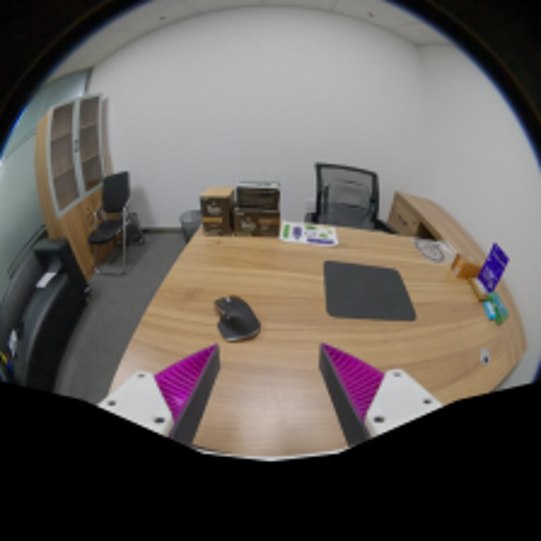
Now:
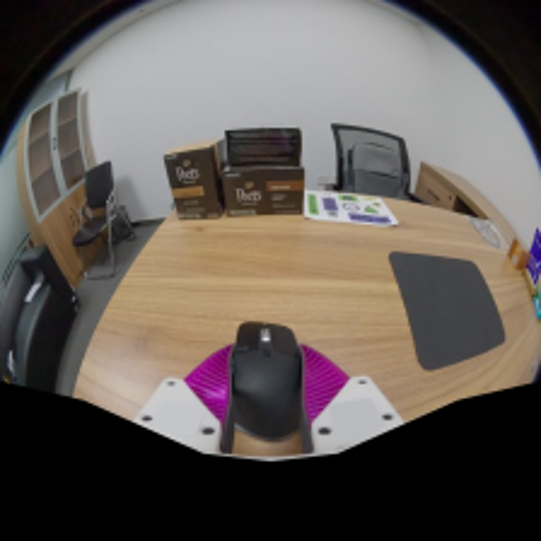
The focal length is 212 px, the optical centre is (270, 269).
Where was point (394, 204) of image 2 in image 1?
[344, 231]
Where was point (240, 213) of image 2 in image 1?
[242, 235]
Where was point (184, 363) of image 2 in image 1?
[213, 302]
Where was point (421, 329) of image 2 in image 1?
[332, 298]
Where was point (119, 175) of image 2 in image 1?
[135, 184]
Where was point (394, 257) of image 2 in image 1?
[327, 263]
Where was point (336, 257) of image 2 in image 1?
[292, 261]
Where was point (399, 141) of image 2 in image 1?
[373, 176]
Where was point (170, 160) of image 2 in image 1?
[204, 201]
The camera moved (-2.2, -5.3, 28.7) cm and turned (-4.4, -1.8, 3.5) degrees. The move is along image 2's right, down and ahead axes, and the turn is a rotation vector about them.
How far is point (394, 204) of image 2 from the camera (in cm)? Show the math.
Match in image 1: (344, 231)
Lens distortion: too large to triangulate
Depth ≈ 45.1 cm
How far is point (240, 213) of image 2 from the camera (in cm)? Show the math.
Match in image 1: (242, 235)
Lens distortion: small
Corrected for the turn = (242, 235) rotated by (4.4, 1.8, -3.5) degrees = (246, 220)
Parallax in y = 220 - 213 = 7 px, too small to triangulate
Depth ≈ 39.8 cm
